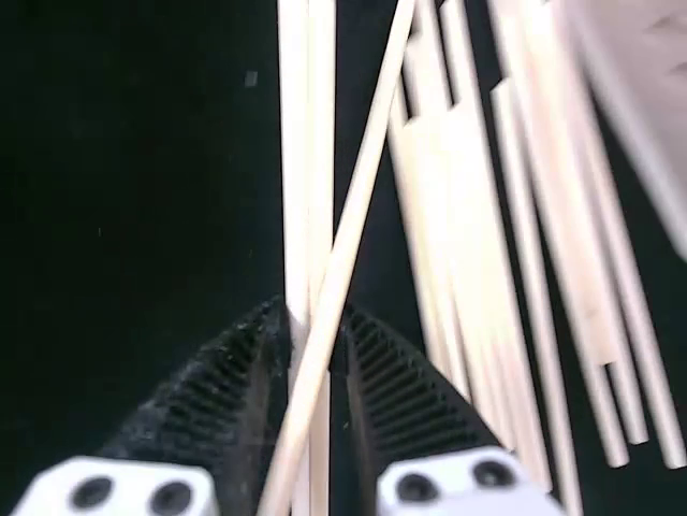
Of the two, the point at column 210, row 443 and the point at column 485, row 122, the one nearest the camera is the point at column 210, row 443.
The picture puts the point at column 101, row 142 at a depth of seventeen centimetres.
Looking through the camera, the point at column 536, row 187 is about nineteen centimetres away.
In this image, the depth of the point at column 381, row 173 is roughly eighteen centimetres.
The vector from the point at column 210, row 443 to the point at column 250, row 297 has a length of ten centimetres.
The point at column 485, row 122 and the point at column 632, row 287 are nine centimetres apart.
The distance from the camera to the point at column 250, row 297 is eighteen centimetres.
The straight-line distance between the point at column 381, row 173 and the point at column 101, row 142 is ten centimetres.
